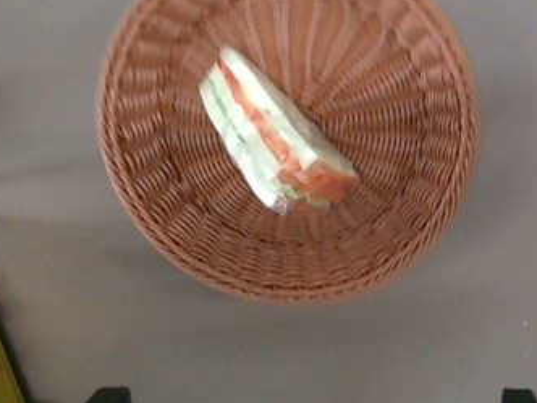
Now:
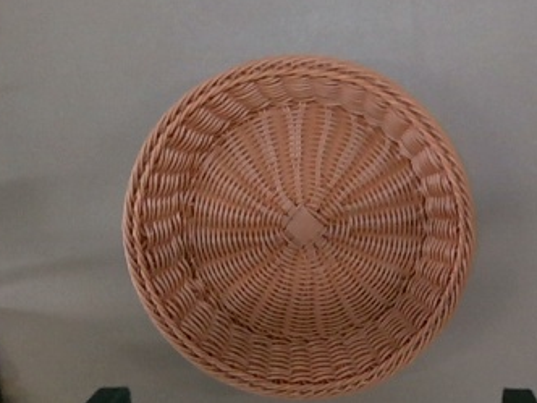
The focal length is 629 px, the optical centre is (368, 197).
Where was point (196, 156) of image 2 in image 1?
[174, 48]
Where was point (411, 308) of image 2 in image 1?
[410, 210]
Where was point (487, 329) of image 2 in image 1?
[490, 231]
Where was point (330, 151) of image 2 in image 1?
[321, 41]
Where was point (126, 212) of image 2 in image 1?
[101, 111]
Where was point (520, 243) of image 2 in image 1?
[527, 141]
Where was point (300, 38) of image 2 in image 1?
out of view
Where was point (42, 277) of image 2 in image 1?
[21, 182]
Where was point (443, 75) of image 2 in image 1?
out of view
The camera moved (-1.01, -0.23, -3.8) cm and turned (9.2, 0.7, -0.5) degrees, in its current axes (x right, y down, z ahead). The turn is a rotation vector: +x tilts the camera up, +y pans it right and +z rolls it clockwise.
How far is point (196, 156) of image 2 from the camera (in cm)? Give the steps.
Match in image 1: (174, 48)
Lens distortion: small
Corrected for the turn = (174, 48) rotated by (-9.2, -0.7, 0.5) degrees = (171, 150)
Disparity in x = 171 - 196 = -25 px
Pixels from centre = 171 - 368 = -197 px
Depth = (focal length * move right - pixels from centre * move ahead) / disparity = (629 * (-1.01) - (-197) * (-3.8)) / (-25) = (-635.29 - 748.6) / (-25) = -1383.89 / (-25) = 55.4 cm
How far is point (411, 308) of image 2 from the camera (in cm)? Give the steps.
Match in image 1: (410, 210)
Lens distortion: small
Corrected for the turn = (410, 210) rotated by (-9.2, -0.7, 0.5) degrees = (402, 313)
Disparity in x = 402 - 411 = -9 px, too small to triangulate
Depth: about 56.4 cm
